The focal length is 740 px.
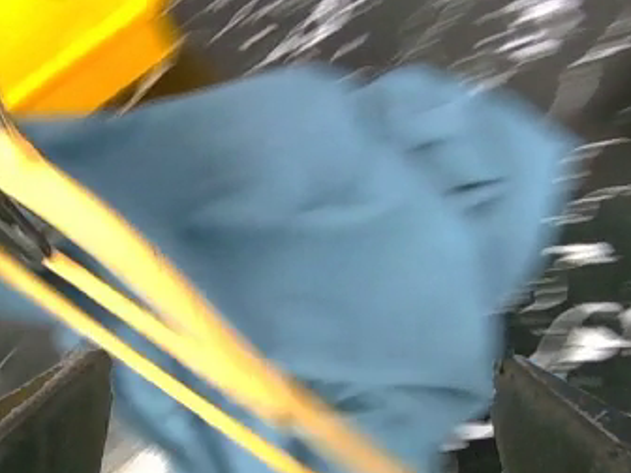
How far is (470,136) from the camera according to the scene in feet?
1.285

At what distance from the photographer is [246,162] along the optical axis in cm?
41.1

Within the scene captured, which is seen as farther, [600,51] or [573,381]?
[600,51]

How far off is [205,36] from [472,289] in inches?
9.73

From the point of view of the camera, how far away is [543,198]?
15.41 inches

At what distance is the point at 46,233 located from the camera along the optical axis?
208 mm

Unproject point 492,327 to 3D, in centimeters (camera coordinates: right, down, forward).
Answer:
(8.2, 4.2, 34.1)

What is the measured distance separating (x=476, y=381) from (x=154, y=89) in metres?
0.271

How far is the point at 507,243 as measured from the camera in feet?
1.267

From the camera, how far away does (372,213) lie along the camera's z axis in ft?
1.207

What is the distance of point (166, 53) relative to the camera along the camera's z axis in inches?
18.69

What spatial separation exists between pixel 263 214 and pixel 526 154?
14.4 centimetres

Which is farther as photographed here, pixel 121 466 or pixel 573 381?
pixel 121 466

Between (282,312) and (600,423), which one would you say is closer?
(600,423)

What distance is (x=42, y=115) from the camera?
17.09 inches

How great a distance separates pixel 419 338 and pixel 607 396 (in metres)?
0.099

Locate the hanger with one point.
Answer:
(184, 335)

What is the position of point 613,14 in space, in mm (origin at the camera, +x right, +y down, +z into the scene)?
(171, -128, 431)
